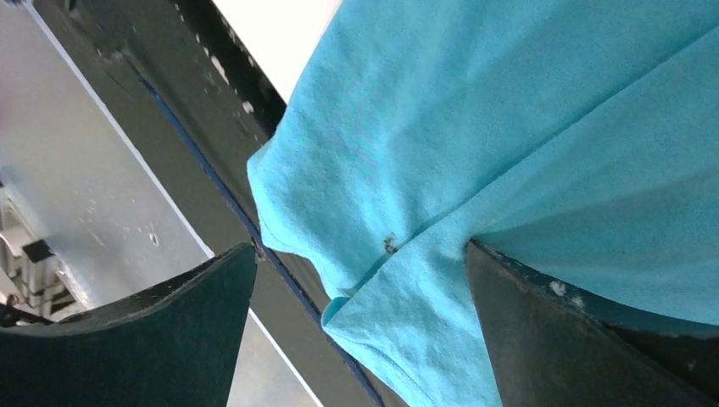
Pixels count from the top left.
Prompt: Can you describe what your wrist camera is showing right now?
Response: A piece of turquoise fabric with folds and a seam-like line fills much of the view, with two dark gripper fingers reaching in from the bottom. To the left there is a dark, worn strip with a blue cord running along it, and a grey surface lies beyond that. A patch of white shows at the top.

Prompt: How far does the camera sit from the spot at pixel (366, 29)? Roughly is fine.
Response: 13 cm

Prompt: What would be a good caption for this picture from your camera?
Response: Dark gripper fingers hover over a crumpled turquoise cloth beside a worn dark edge.

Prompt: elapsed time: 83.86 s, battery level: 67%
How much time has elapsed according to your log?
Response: The elapsed time is 83.86 s.

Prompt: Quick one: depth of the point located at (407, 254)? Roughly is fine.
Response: 16 cm

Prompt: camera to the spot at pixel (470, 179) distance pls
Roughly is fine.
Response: 14 cm

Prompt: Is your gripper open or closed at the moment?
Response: It is open.

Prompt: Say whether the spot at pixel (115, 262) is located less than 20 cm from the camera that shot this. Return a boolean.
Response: false

